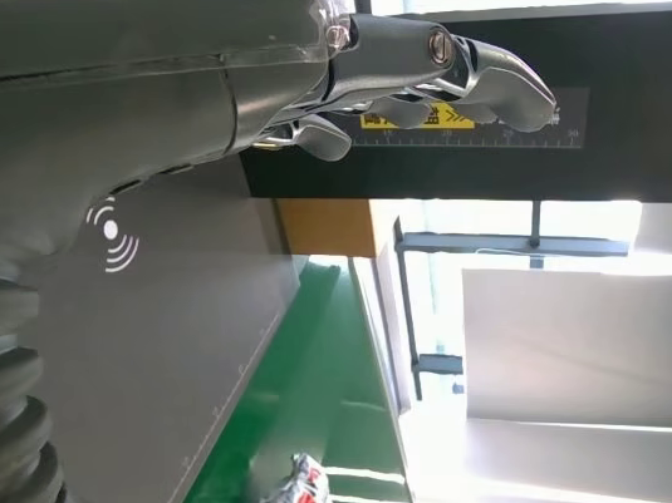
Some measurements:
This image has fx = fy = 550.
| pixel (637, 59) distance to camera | 37.0 centimeters |
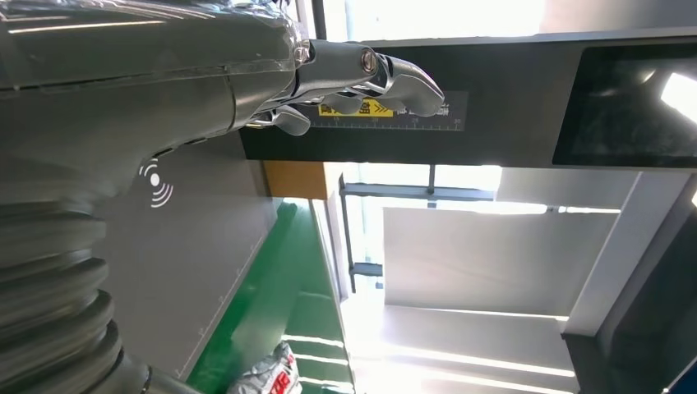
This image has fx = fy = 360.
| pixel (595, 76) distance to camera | 38.2 centimeters |
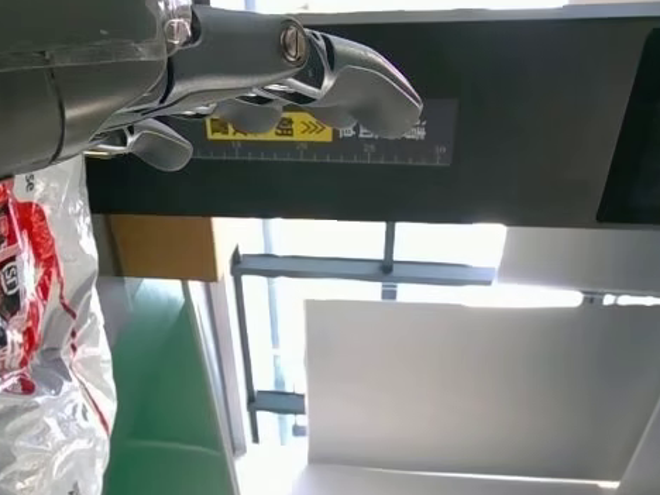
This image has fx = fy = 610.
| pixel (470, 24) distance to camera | 41.8 centimeters |
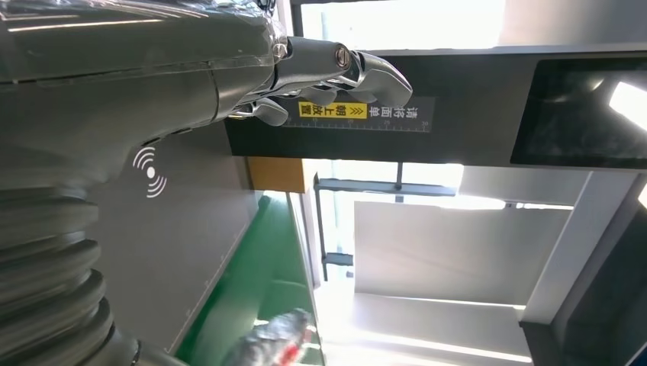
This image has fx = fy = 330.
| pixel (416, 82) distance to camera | 41.7 centimeters |
